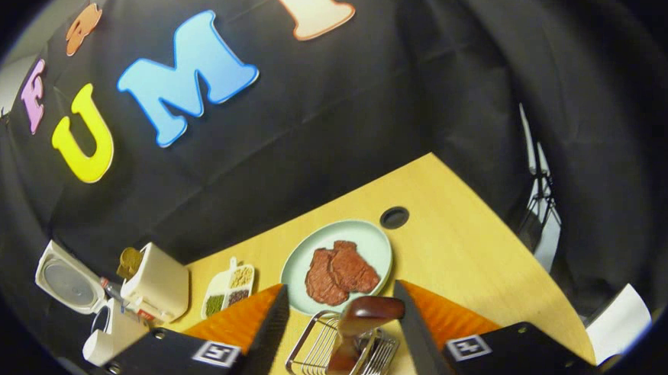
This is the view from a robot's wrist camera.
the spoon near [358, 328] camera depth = 127 millimetres
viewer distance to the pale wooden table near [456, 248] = 316 millimetres
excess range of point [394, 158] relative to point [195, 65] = 181 millimetres
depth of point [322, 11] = 434 millimetres
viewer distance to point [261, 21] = 435 millimetres
